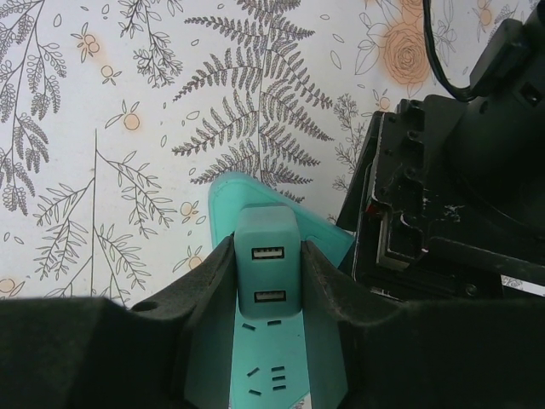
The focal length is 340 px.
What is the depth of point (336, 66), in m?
0.217
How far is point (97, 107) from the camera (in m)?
0.176
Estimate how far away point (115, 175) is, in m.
0.183
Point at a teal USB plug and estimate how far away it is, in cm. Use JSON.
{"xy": [267, 238], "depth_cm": 12.9}
